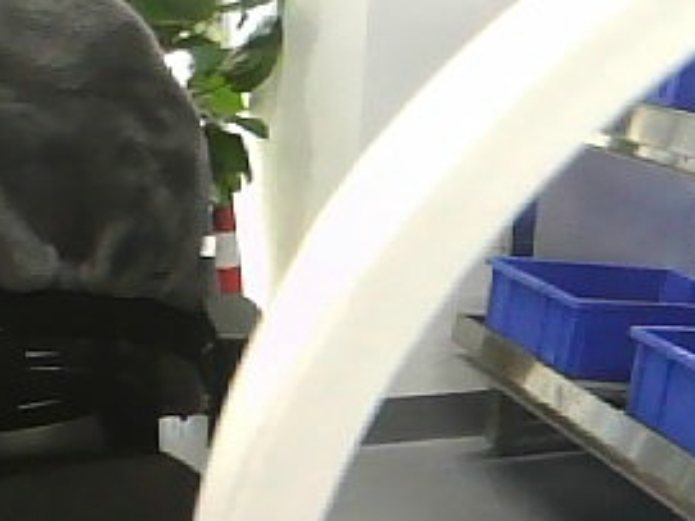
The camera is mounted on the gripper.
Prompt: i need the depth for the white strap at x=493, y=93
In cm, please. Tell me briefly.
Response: The range from the camera to the white strap at x=493, y=93 is 8.0 cm.

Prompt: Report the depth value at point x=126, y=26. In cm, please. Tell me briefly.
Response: The range from the camera to point x=126, y=26 is 160.6 cm.

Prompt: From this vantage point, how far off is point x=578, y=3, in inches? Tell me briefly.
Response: Looking through the camera, point x=578, y=3 is about 3.2 in away.

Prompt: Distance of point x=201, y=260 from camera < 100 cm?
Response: no

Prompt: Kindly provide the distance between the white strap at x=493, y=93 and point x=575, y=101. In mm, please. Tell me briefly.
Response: The vector from the white strap at x=493, y=93 to point x=575, y=101 has a length of 5 mm.

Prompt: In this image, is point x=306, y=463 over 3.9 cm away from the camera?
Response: yes

